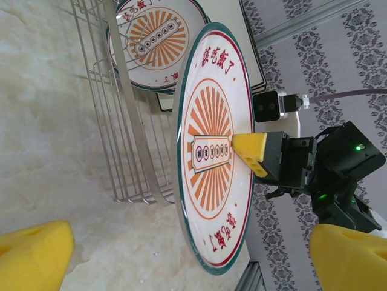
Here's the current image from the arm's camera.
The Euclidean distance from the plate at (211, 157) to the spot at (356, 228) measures 26.5 centimeters.
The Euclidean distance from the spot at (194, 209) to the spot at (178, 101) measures 8.4 centimeters.
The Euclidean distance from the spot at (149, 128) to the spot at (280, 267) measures 67.3 centimeters.
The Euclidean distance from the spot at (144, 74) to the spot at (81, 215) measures 24.5 centimeters.
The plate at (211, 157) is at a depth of 21.4 centimeters.
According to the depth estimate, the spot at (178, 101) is 13.2 centimeters from the camera.
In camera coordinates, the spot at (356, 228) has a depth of 33.1 centimeters.
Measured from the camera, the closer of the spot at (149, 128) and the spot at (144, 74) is the spot at (144, 74).
